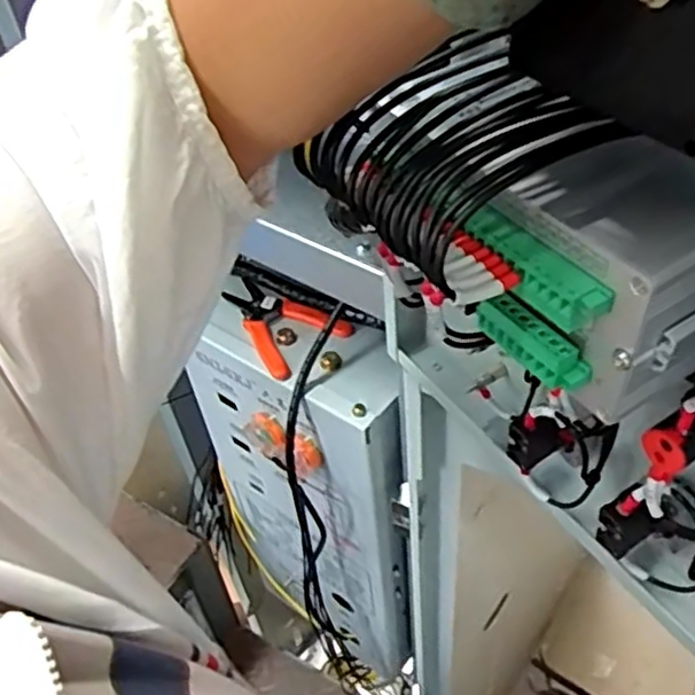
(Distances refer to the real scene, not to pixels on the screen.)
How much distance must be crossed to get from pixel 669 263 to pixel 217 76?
0.468 feet

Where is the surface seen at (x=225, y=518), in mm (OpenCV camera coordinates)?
(-187, 262, 1109)

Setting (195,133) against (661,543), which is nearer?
(195,133)

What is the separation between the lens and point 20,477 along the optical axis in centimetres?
22.9

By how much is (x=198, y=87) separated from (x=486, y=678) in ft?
5.056

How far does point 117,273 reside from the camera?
22.1 centimetres

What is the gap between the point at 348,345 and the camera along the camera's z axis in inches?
28.56

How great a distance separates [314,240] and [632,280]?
40.0 centimetres

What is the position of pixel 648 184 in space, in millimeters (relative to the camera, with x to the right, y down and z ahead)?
(101, -55, 244)

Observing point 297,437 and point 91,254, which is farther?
point 297,437

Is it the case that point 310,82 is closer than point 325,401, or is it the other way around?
point 310,82

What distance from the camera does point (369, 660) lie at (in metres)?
1.088

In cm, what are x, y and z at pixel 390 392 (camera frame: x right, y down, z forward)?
(4.1, 4.3, 68.5)

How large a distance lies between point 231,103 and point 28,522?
0.483 ft

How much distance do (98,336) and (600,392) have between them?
0.171m

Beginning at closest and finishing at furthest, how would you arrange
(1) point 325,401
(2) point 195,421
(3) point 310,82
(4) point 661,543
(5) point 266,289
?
1. (3) point 310,82
2. (4) point 661,543
3. (1) point 325,401
4. (5) point 266,289
5. (2) point 195,421

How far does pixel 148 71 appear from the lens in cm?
20.3

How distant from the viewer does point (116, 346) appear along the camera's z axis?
237 millimetres

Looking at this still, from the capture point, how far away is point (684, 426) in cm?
29.6

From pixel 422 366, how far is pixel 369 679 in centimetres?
76.1

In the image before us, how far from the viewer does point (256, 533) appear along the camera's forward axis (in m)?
1.020

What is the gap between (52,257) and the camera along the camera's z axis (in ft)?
0.707

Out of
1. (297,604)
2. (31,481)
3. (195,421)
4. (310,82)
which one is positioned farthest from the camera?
(297,604)
